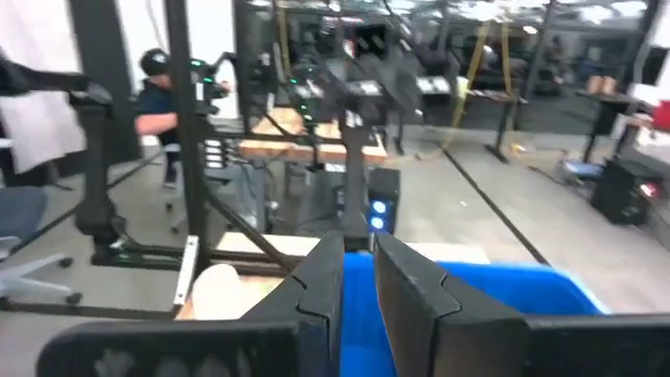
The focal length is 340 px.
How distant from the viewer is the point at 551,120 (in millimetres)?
4938

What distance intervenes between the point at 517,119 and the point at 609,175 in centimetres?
202.7

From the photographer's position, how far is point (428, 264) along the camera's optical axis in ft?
0.263

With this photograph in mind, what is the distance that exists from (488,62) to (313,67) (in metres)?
5.198

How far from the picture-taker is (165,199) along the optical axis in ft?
10.060

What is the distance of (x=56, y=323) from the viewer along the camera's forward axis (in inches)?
70.20

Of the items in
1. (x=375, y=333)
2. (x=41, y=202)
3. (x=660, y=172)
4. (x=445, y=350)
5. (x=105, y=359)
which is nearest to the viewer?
(x=105, y=359)

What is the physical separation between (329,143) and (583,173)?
3475mm

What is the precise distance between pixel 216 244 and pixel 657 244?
3.619 meters

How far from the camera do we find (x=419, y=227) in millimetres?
2933

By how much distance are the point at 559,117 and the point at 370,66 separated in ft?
18.418

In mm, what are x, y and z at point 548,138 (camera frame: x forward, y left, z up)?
(5040, -3199, 706)

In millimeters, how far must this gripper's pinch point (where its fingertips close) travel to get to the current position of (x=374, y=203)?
2172

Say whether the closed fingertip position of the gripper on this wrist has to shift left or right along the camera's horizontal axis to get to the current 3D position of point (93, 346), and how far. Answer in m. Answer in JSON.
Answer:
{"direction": "left", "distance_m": 0.035}

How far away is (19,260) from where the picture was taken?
7.528 ft

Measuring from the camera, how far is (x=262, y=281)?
33.62 inches

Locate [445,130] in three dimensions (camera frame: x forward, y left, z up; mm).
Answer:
(5233, -1721, 858)

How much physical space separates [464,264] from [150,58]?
2355mm

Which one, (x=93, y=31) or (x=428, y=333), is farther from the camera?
(x=93, y=31)

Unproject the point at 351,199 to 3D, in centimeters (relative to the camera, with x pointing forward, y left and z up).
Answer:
(79.9, -4.1, -3.1)

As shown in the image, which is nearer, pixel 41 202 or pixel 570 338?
pixel 570 338

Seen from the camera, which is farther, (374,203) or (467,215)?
(467,215)

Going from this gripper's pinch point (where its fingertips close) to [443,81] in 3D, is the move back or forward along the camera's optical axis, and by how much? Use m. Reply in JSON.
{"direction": "forward", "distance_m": 0.282}

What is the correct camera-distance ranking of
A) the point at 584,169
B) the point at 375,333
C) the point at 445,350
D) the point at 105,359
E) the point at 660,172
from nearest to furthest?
the point at 105,359, the point at 445,350, the point at 375,333, the point at 660,172, the point at 584,169

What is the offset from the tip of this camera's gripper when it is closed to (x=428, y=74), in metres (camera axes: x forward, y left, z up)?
(0.283, -0.099, 0.147)

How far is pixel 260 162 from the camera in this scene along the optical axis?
1930 millimetres

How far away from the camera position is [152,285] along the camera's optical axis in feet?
6.975
